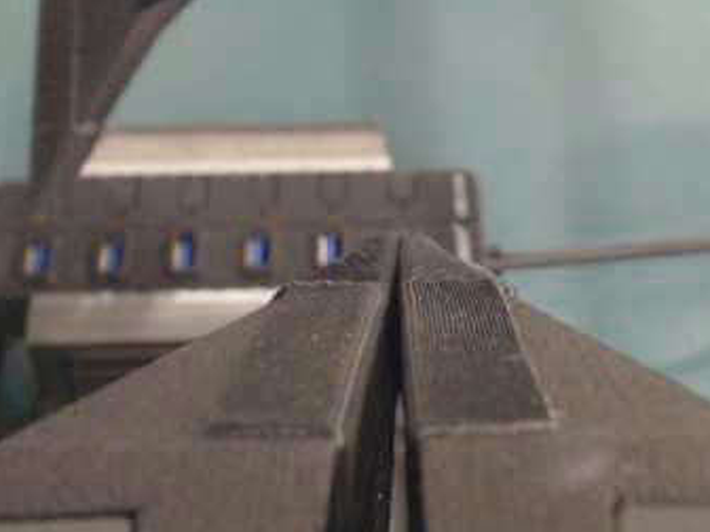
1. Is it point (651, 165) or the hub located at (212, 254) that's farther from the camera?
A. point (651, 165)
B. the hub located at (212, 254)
A
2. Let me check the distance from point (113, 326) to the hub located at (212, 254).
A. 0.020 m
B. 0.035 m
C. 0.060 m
B
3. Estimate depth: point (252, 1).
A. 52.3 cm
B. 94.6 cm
A
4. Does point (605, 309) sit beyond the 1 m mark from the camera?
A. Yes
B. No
B
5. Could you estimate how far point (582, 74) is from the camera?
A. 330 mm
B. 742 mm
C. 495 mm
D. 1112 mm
C
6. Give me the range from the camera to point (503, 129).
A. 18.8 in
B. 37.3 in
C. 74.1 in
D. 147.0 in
A
